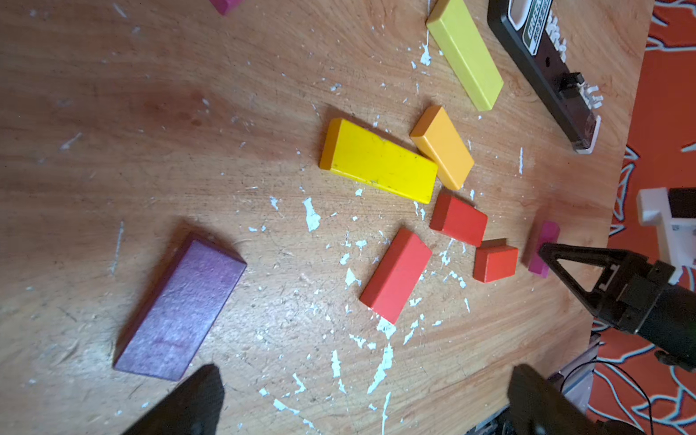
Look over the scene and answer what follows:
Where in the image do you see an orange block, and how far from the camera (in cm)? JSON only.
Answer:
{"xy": [442, 147], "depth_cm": 21.8}

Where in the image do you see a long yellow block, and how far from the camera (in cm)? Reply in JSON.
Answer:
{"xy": [377, 162], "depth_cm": 18.7}

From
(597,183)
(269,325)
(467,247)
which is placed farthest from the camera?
(597,183)

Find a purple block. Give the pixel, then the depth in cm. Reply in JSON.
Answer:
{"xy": [181, 306], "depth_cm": 13.9}

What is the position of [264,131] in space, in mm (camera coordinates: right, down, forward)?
(-44, -44, 161)

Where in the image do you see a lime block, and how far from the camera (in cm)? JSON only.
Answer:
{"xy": [465, 48], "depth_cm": 21.6}

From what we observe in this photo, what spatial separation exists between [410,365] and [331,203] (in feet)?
0.53

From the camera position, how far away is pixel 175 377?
14.3 centimetres

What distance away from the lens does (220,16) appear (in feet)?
0.46

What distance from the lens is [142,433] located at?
72 millimetres

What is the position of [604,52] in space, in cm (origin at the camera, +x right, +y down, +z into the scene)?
(36.5, -21.9, 39.5)

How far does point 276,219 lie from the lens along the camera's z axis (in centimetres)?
17.2

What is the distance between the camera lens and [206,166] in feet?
0.49

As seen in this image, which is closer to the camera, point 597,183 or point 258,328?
point 258,328

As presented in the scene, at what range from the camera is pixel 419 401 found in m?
0.28

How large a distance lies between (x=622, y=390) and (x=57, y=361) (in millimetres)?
863

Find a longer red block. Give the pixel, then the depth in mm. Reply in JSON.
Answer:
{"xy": [395, 276], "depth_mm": 213}

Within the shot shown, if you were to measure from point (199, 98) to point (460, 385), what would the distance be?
33.7cm

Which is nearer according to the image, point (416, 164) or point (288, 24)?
point (288, 24)

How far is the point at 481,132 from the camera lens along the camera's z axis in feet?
0.87

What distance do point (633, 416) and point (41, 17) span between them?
934 millimetres

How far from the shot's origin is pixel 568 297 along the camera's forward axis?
0.46 m
